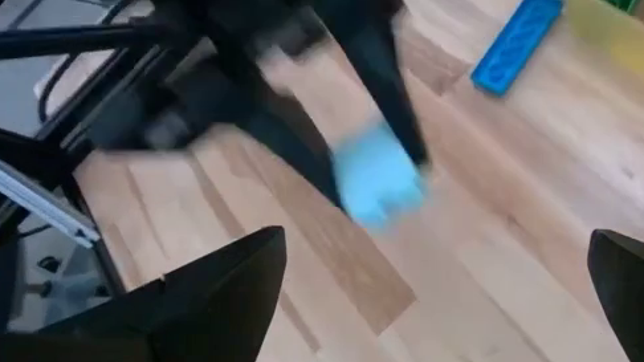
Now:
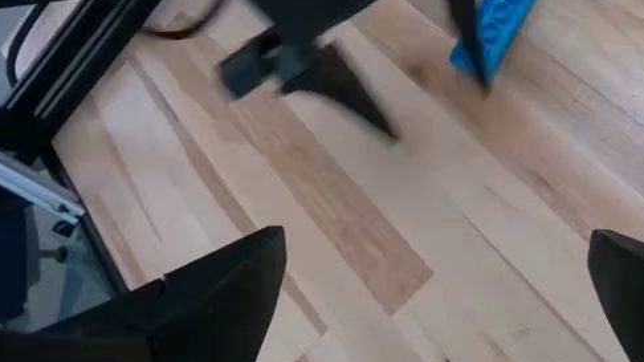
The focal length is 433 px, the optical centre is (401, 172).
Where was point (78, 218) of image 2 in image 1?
[93, 243]
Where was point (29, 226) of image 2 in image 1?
[20, 260]
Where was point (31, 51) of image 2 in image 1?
[61, 94]
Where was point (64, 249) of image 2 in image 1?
[49, 284]
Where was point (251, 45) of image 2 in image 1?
moved
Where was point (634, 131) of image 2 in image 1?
[587, 179]
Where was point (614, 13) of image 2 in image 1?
[572, 82]
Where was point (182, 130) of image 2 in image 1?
[197, 166]
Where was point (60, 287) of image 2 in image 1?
[40, 320]
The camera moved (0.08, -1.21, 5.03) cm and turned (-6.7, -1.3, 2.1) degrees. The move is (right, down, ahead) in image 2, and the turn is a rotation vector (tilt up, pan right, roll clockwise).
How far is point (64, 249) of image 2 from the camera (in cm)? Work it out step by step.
Same point in image 1: (49, 284)
Lens distortion: small
With the camera's turn undone = (49, 284) rotated by (6.7, 1.3, -2.1) degrees = (76, 242)
Shift in x = 76 − 64 = 12 px
Pixels from centre = 76 − 401 = -325 px
Depth = (focal length × move right − pixels from centre × move ahead) ÷ shift = (433 × 0.08 − (-325) × 5.03) ÷ 12 = (34.64 − (-1634.75)) ÷ 12 = 1669.39 ÷ 12 = 139.1 cm
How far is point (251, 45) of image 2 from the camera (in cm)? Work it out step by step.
Same point in image 1: it moved, so can't triangulate
Depth by eye ≈ 22.4 cm
